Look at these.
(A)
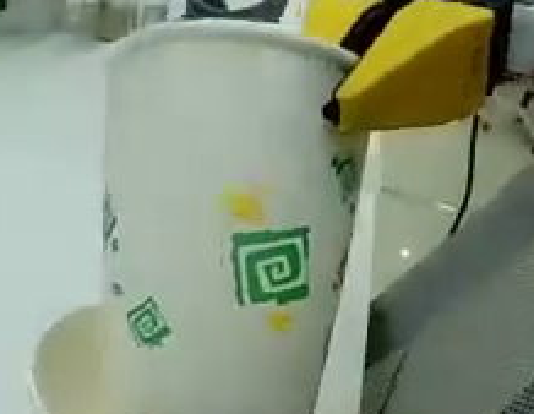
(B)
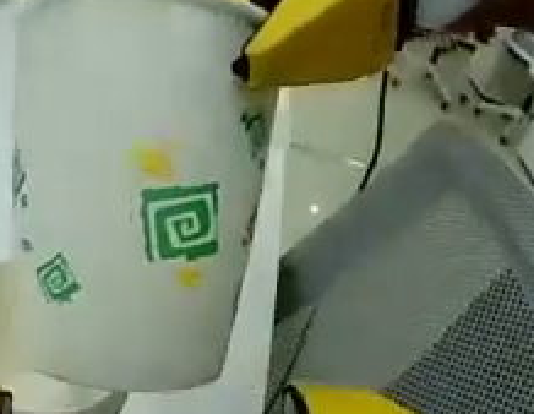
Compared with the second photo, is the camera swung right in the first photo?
No
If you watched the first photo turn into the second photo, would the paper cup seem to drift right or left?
Left
